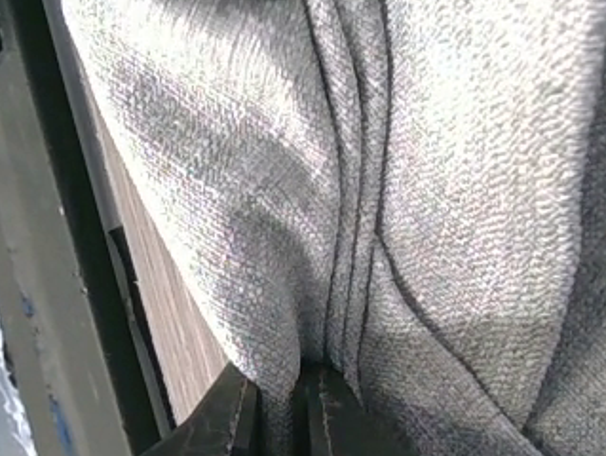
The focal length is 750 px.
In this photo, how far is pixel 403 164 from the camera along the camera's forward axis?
11.7cm

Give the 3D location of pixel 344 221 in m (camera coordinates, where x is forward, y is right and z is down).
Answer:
(0.126, 0.007, -0.001)

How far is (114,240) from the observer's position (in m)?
0.262

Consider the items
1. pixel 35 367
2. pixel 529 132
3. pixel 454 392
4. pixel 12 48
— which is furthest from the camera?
pixel 35 367

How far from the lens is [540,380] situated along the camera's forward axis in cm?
10.5

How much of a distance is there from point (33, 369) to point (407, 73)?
251mm

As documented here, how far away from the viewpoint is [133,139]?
138mm

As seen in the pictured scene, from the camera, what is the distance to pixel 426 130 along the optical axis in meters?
0.110

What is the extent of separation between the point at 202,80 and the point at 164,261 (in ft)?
0.263

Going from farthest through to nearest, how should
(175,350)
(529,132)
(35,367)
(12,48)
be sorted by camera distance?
(35,367) → (12,48) → (175,350) → (529,132)

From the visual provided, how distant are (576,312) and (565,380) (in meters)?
0.011

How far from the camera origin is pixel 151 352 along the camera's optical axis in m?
0.265

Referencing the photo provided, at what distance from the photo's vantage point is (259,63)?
130 mm

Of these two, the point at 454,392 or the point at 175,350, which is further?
the point at 175,350

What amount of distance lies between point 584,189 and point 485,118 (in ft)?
0.052

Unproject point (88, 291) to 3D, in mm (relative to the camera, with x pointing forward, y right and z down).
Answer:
(256, -74, 22)

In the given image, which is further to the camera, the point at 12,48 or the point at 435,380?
the point at 12,48

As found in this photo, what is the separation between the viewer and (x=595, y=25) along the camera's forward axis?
84 mm

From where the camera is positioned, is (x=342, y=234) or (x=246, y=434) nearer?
(x=246, y=434)

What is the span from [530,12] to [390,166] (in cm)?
3.7

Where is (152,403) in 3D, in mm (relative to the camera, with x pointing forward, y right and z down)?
(263, -54, 63)

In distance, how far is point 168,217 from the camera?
0.133 m
